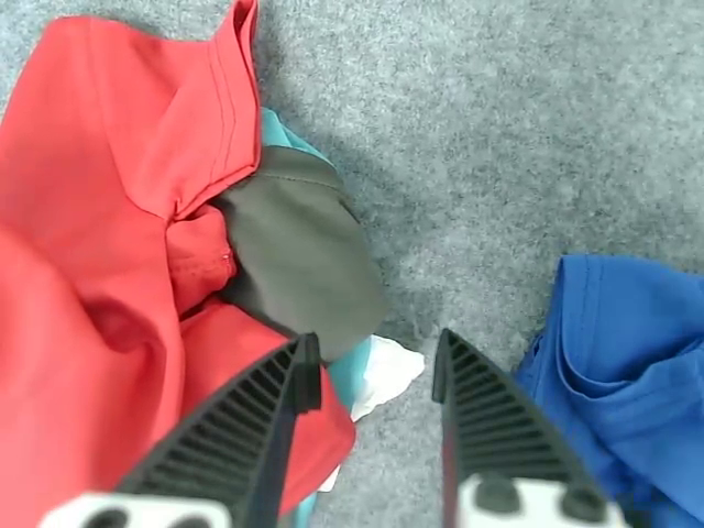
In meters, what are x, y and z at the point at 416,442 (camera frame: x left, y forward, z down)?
(-0.034, 0.258, 0.092)

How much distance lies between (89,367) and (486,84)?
211 millimetres

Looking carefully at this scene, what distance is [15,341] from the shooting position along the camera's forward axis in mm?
146

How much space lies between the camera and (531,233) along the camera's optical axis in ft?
0.82

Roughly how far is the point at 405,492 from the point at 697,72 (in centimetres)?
25.7

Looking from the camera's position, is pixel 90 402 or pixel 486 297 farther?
pixel 486 297

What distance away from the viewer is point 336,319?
173mm

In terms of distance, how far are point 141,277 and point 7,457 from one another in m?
0.06

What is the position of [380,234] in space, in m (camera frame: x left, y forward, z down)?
(-0.015, 0.250, -0.015)

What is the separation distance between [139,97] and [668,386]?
10.43 inches

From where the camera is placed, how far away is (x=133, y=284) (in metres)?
0.16

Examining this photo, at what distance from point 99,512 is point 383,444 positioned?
20.4 centimetres

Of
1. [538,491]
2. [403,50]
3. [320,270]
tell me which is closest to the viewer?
[538,491]

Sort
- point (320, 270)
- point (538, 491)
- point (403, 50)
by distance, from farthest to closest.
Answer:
1. point (403, 50)
2. point (320, 270)
3. point (538, 491)

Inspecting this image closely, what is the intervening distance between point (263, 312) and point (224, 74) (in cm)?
11.1

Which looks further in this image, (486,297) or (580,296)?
(486,297)

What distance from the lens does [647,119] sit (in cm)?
24.6

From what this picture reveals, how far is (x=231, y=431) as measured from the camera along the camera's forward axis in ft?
0.30

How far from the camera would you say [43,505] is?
126 mm

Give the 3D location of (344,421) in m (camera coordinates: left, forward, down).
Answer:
(0.002, 0.188, 0.059)

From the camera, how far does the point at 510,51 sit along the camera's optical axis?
244 millimetres

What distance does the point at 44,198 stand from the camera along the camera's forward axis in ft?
0.72

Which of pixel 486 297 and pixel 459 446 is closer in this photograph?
pixel 459 446
